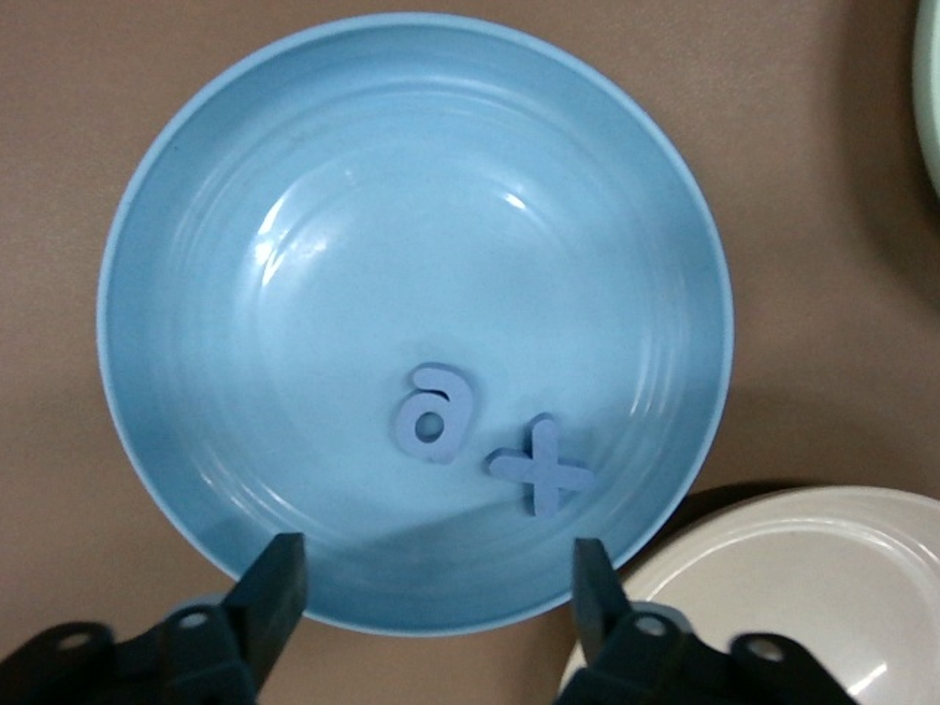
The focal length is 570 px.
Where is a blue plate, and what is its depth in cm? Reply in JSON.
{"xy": [397, 194], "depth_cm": 18.6}
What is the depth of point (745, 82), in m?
0.186
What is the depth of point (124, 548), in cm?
21.5
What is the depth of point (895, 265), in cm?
20.1
